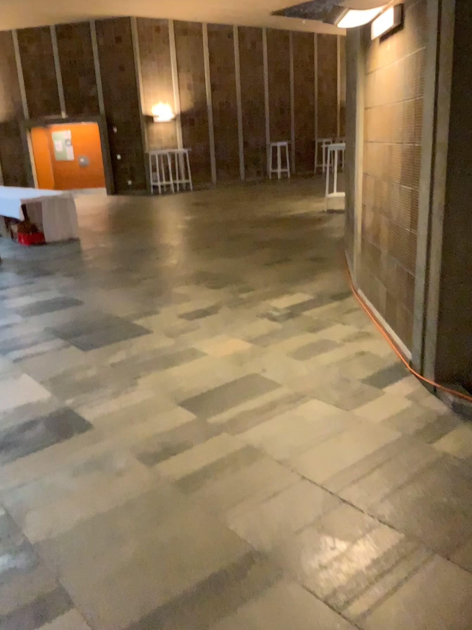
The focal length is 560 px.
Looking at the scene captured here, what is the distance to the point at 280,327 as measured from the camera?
4.27 meters

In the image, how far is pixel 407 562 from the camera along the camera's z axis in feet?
6.38

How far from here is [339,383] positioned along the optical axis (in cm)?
334

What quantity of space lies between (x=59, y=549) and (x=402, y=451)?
1.52m

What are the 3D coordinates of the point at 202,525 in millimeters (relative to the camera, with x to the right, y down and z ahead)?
(-131, 809, 2172)

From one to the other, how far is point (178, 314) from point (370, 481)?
258 cm

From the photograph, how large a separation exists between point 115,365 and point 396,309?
6.28 ft

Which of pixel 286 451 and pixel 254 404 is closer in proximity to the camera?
pixel 286 451

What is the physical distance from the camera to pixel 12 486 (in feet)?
8.16

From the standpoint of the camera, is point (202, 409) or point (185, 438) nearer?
point (185, 438)

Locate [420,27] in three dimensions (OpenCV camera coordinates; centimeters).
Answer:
(98, -153, 301)

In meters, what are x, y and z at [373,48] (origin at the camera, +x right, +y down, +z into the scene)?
(0.98, -1.90, 4.03)

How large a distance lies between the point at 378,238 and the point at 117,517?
9.31 feet

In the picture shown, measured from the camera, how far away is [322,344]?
395 centimetres

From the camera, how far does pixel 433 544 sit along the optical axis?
203 centimetres

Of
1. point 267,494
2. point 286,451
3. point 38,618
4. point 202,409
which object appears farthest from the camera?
point 202,409

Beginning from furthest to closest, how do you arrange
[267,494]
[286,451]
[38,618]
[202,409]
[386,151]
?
[386,151], [202,409], [286,451], [267,494], [38,618]

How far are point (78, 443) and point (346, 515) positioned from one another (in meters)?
1.37

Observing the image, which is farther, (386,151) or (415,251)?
(386,151)

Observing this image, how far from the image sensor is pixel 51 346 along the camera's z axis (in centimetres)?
416

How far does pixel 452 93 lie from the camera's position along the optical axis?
8.98 ft

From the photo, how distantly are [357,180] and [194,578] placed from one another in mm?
3658

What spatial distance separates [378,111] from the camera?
158 inches
